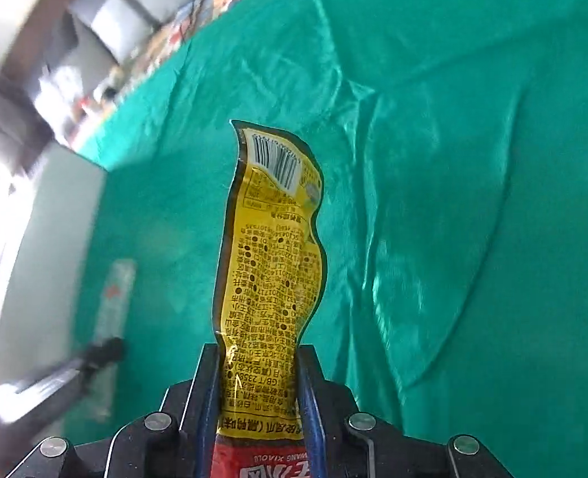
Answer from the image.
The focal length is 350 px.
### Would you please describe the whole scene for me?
A dark gripper is holding a narrow, mostly yellow packet covered in small printed text, with a red section at its lower end. Beneath it is a wrinkled green cloth or sheet. On the left are a blurred pale box-like shape and a small pale strip, with some indistinct clutter in the background.

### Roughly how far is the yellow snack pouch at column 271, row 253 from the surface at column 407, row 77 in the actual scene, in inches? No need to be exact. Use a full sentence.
The distance from the yellow snack pouch at column 271, row 253 to the surface at column 407, row 77 is 7 inches.

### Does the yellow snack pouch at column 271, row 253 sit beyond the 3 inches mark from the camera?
yes

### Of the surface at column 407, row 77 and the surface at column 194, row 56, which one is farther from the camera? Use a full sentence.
Of the surface at column 194, row 56 and the surface at column 407, row 77, the more distant from the viewpoint is the surface at column 194, row 56.

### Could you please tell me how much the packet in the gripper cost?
I'm sorry, but I can't tell the packet's price from this photo.

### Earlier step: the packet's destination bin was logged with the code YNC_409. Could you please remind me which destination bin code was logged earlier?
The destination bin code logged earlier was YNC_409.

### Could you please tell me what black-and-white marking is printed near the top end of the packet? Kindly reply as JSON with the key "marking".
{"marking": "barcode"}

